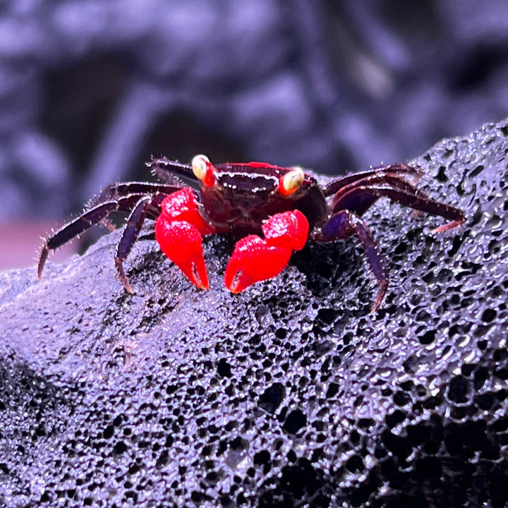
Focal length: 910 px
Question: Depth reading at the surface at (177, 336)? No need to be exact. Don't use digits.
Answer: Eleven centimetres

Question: Please report the distance between the lens and the red devil vampire crab @ (250, 215). No need to be exact. Don't use digits.
Answer: Thirteen centimetres

Question: how far apart the red devil vampire crab @ (250, 215) and the surface at (382, 403)
No need to be exact. Don't use digits.
Answer: Four centimetres

Question: Taking depth into account, what's the distance between the surface at (58, 319) and the surface at (177, 336)? No need to be exact. Don't use digits.
Answer: Two centimetres

Question: How far away does the surface at (382, 403) sit from the point where this was shot? No need to be exact. Don't use digits.
Answer: Ten centimetres

Question: distance camera the surface at (58, 319)
No need to be exact. Don't use digits.
Answer: Twelve centimetres

